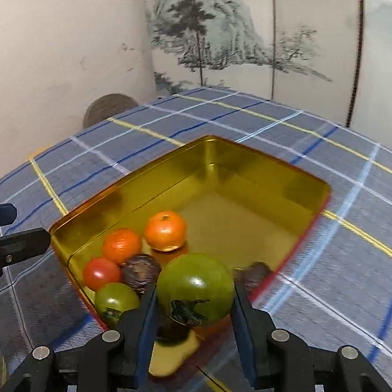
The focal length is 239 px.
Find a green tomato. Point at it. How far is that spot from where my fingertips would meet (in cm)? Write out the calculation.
Where the fingertips would meet: pixel (195, 295), depth ≈ 12.9 cm
Green tomato: pixel (195, 288), depth ≈ 9.9 cm
Forward = object depth - fingertip depth = 9.9 - 12.9 = -3.0 cm
Right of the fingertips ≈ 0.0 cm
Down from the fingertips ≈ -1.2 cm
Straight-line distance = sqrt(forward^2 + right^2 + down^2) = sqrt((-3.0)^2 + 0.0^2 + (-1.2)^2) = 3.2 cm
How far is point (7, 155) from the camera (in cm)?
118.4
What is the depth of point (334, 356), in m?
0.066
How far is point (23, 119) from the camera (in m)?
1.139
